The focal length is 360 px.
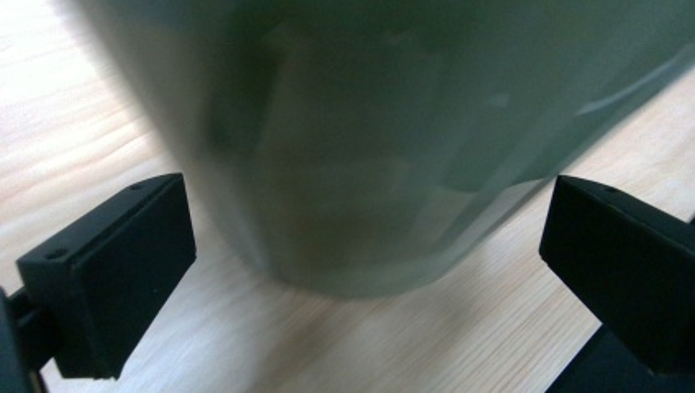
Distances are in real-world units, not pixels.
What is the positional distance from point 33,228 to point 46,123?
0.07 metres

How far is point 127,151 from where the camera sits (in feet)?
0.62

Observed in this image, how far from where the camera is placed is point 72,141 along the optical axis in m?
0.19

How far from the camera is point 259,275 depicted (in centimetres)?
16.2

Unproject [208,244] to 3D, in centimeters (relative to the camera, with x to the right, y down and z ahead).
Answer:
(-6.5, 2.3, 16.7)

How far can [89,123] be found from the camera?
19.6 centimetres

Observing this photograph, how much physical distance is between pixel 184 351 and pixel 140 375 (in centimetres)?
1.9

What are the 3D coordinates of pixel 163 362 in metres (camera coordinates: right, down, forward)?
(-0.070, 0.063, 0.134)

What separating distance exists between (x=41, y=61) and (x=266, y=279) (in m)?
0.20

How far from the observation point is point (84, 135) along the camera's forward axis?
0.19 metres

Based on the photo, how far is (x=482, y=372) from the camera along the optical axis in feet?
0.49

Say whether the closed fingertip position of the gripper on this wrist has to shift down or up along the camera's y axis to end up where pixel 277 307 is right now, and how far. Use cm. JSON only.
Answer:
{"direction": "down", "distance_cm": 5.3}

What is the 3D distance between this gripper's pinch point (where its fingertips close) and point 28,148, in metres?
0.19

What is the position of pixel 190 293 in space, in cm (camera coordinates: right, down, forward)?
(-6.8, 4.2, 15.3)

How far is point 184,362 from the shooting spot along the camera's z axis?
13.8cm

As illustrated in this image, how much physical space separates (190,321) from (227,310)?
0.048 feet

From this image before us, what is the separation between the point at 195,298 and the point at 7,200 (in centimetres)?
10.5

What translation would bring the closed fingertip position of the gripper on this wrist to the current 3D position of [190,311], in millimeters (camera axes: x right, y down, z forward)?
(-69, 52, 38)

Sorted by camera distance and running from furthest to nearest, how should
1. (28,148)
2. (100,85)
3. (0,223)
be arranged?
(100,85) > (28,148) > (0,223)

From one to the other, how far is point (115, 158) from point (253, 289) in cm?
10.4

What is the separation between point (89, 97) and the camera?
20.7cm

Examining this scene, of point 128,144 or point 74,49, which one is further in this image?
point 74,49

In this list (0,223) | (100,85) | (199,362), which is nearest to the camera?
(199,362)

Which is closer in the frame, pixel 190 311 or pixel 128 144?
pixel 190 311

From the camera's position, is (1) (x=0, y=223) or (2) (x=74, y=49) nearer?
(1) (x=0, y=223)

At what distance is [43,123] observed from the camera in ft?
0.64
